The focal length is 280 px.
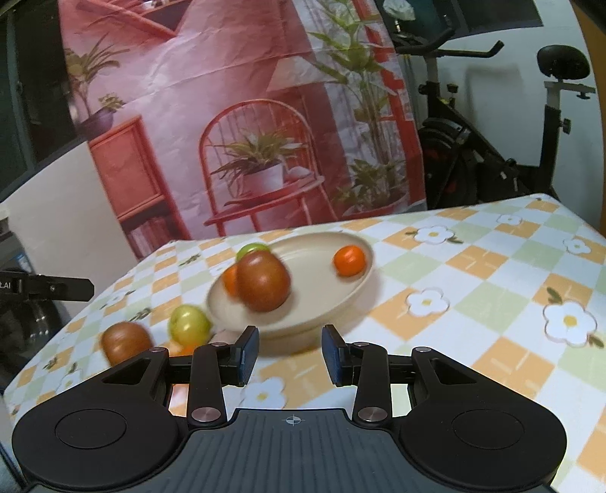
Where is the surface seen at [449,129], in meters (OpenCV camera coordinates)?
(0.675, -0.575, 0.962)

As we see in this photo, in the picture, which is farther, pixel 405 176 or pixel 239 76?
pixel 405 176

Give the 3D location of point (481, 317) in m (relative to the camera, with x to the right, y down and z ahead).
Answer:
(0.157, 0.043, 0.190)

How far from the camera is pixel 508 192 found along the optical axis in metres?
0.811

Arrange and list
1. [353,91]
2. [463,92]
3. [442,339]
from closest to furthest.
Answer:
[442,339] < [353,91] < [463,92]

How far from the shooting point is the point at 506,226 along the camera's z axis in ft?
0.955

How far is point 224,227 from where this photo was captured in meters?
0.958

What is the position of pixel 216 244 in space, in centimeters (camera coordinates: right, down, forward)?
(-15.2, -4.2, 56.8)

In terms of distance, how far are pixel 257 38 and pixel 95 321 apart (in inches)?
38.50

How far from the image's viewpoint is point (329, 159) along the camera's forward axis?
99.9cm

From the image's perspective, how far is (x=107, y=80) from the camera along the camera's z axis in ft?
2.076

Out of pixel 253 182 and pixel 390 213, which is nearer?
pixel 253 182

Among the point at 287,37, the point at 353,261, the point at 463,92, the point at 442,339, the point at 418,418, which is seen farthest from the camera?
the point at 463,92

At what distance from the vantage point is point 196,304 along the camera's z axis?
0.368m

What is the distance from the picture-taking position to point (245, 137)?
874 mm

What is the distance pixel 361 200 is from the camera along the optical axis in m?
1.100

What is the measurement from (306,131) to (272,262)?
2.662ft

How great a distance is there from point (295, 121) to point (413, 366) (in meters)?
0.986

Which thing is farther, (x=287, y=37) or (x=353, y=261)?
(x=287, y=37)

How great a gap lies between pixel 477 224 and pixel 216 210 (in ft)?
2.629

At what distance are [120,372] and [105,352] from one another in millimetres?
203

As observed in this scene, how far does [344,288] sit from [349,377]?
195 millimetres

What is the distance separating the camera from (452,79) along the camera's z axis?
3.412 ft
